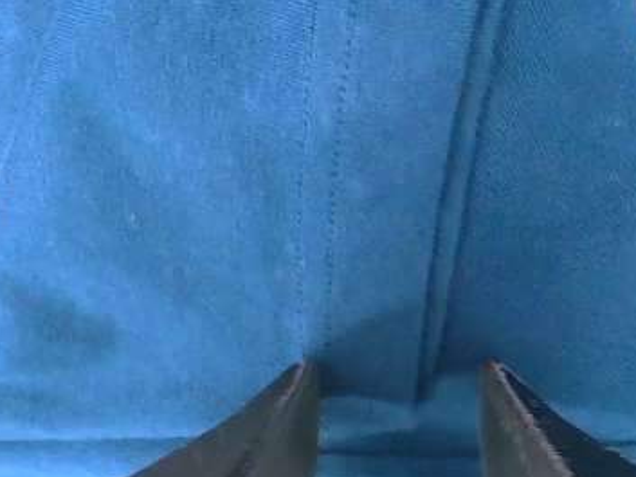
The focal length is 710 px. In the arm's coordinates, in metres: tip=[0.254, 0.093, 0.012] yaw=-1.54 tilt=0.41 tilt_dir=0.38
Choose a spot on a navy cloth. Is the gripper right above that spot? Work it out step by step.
Navy cloth: pixel (346, 112)
Going straight down, the gripper lands at: (399, 372)
Offset right in the picture ≈ -0.008 m
Offset up in the picture ≈ 0.055 m
Picture right, in the arm's axes = (cos(yaw), sin(yaw)) = (cos(-1.54), sin(-1.54)) = (0.031, -1.000)
Picture up, in the arm's axes = (-sin(yaw), cos(yaw)) = (1.000, 0.031)
Move = offset right × picture right + offset up × picture up = -0.008 × (0.031, -1.000) + 0.055 × (1.000, 0.031) = (0.055, 0.010) m
Goal = tip + move = (0.254, 0.093) + (0.055, 0.010) = (0.309, 0.103) m
Length of the move = √(0.055² + 0.010²) = 0.056 m
Lined up (within 0.02 m)? 0.056 ≥ 0.02, so no
